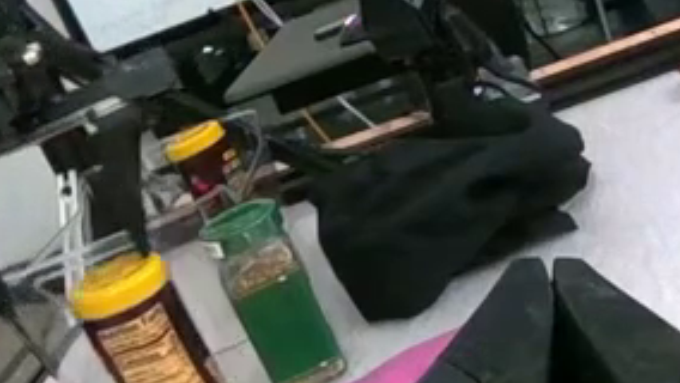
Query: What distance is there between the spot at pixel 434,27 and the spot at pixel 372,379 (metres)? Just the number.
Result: 0.413
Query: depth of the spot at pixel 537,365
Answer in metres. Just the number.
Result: 0.072
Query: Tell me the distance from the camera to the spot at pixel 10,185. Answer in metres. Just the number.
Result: 3.067
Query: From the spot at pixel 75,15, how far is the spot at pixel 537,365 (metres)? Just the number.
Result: 3.553
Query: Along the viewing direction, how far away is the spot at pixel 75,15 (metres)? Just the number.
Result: 3.377
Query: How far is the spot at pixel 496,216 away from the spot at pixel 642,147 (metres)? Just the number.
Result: 0.167
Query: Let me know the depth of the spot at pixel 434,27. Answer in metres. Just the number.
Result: 0.711
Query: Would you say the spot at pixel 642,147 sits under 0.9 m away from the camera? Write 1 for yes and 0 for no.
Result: 1
